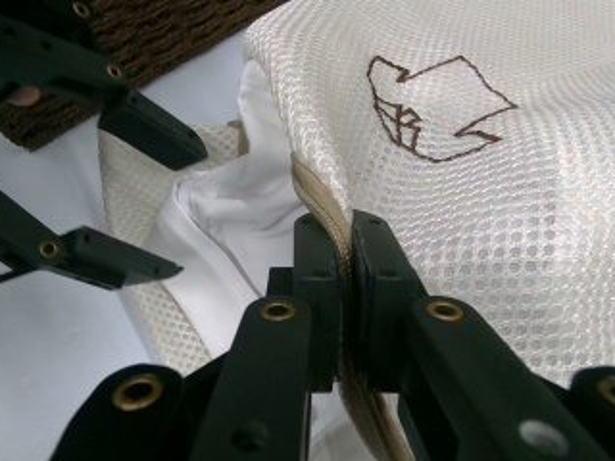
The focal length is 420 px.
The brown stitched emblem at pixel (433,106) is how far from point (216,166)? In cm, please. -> 9.8 centimeters
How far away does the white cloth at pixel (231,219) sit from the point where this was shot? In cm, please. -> 17.4 centimeters
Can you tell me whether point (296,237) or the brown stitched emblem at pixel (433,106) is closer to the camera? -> Point (296,237)
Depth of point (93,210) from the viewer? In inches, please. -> 9.3 inches
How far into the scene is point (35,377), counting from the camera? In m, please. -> 0.200 meters
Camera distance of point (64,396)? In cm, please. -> 19.5 centimeters
